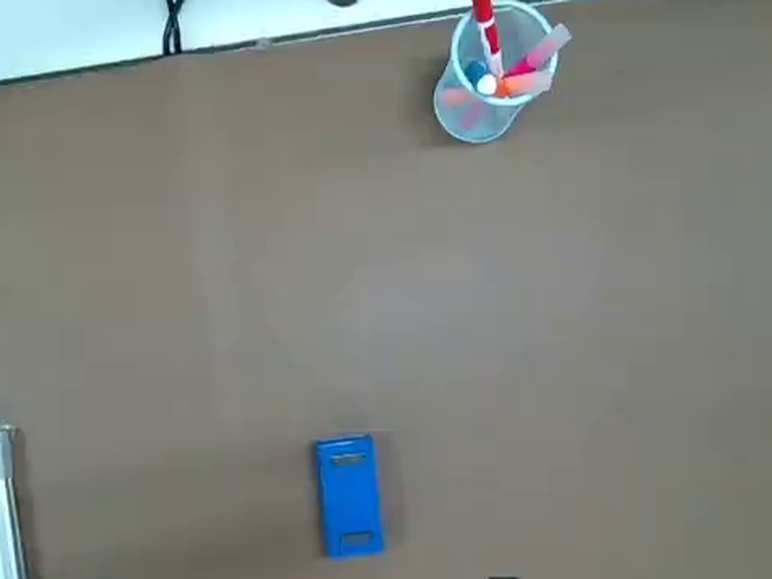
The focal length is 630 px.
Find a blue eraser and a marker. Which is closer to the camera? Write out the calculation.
Blue eraser: at (348, 473), depth: about 57.0 cm
Marker: at (483, 24), depth: about 51.4 cm
Depths: 51.4 < 57.0
Closer to the camera: marker
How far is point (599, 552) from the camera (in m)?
0.607
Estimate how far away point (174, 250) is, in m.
0.604
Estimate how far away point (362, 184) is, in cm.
60.8
